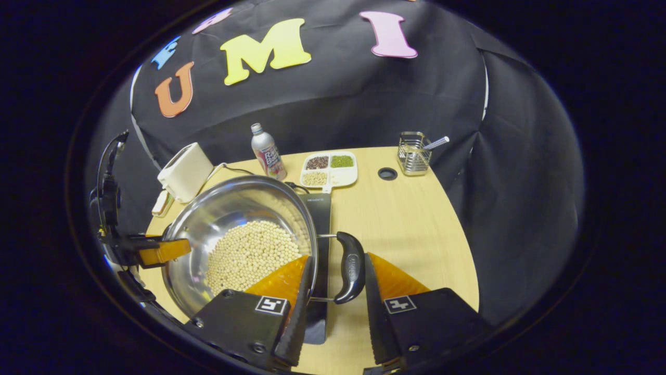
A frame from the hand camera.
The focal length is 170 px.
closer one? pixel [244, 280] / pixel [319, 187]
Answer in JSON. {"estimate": "pixel [244, 280]"}
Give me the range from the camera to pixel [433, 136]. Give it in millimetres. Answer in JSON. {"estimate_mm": 587}
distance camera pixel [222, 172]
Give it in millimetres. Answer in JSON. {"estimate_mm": 591}
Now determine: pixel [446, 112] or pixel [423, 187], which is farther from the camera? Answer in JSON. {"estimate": "pixel [446, 112]"}
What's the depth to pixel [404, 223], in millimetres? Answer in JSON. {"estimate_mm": 327}
